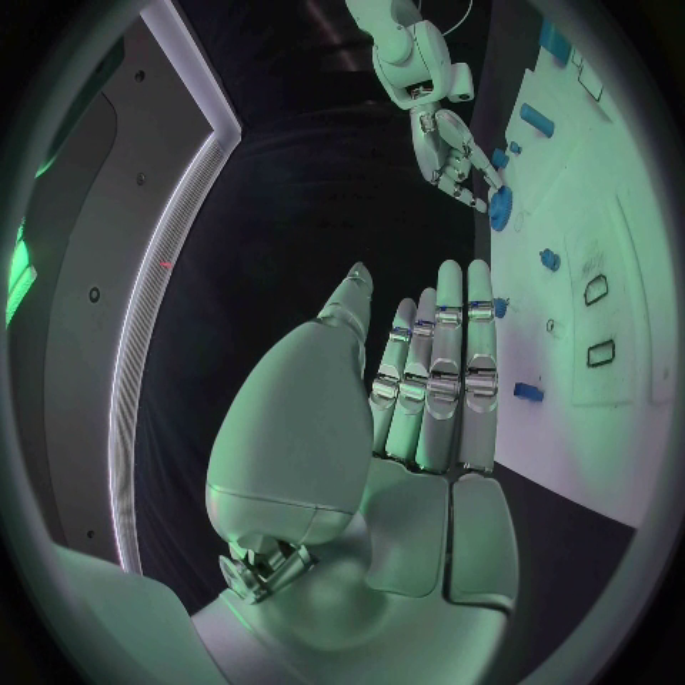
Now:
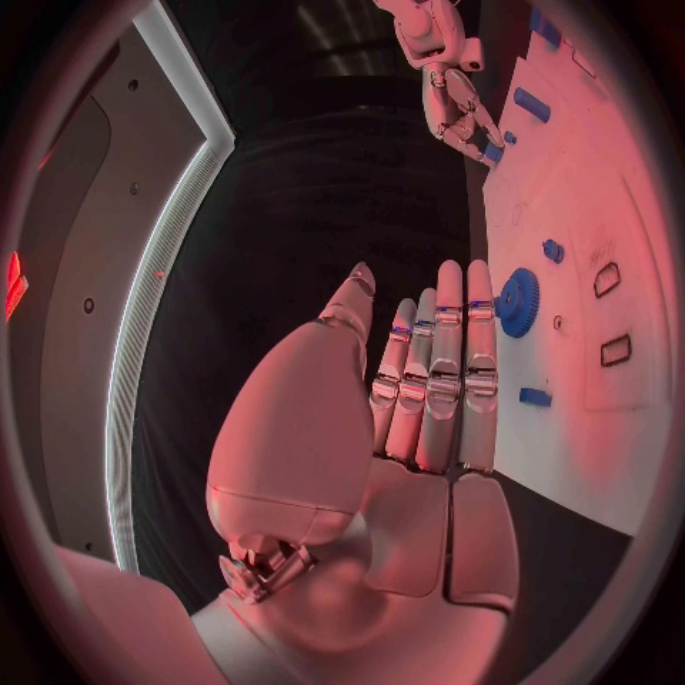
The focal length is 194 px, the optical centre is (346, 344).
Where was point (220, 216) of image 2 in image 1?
[226, 208]
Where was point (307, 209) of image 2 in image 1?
[314, 204]
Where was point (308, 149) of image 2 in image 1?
[316, 144]
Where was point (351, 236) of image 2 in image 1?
[357, 233]
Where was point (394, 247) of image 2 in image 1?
[399, 246]
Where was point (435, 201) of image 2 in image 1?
[441, 202]
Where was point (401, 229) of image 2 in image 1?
[406, 228]
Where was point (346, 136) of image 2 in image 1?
[353, 133]
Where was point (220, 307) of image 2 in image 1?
[226, 299]
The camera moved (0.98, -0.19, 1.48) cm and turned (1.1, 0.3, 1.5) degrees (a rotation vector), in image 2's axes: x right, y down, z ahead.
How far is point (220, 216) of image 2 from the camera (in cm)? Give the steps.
Match in image 1: (226, 208)
Lens distortion: too large to triangulate
Depth by eye ~ 82.7 cm
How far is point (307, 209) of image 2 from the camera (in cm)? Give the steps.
Match in image 1: (314, 204)
Lens distortion: too large to triangulate
Depth by eye ~ 69.6 cm
